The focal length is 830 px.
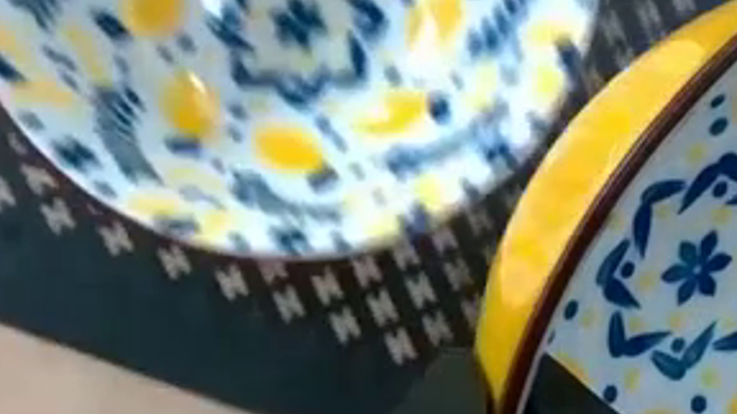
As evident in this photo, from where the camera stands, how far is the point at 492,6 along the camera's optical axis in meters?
0.201

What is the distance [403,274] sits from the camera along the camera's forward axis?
23.8 centimetres

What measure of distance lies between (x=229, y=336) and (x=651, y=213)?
0.461 ft

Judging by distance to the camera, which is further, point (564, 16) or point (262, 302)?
point (262, 302)

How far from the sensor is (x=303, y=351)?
0.767 ft

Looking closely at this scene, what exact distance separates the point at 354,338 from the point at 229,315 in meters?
0.036

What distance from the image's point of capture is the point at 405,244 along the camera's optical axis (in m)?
0.239

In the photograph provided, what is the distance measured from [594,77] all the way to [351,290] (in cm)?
9.7

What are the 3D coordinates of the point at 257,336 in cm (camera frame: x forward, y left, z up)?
(23.3, 3.1, -3.6)

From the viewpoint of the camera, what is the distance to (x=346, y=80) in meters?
0.218

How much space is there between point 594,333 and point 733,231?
32 mm

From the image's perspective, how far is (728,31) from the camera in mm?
90

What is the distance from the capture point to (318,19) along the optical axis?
221mm

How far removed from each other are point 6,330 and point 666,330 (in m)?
0.322

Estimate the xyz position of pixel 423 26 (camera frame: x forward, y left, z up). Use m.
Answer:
(0.213, -0.014, 0.046)

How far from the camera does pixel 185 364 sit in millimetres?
232

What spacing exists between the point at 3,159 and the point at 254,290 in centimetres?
7.6

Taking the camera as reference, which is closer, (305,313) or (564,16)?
(564,16)

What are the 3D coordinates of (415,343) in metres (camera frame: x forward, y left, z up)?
(0.236, -0.014, -0.040)

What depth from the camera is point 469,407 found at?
8.5cm
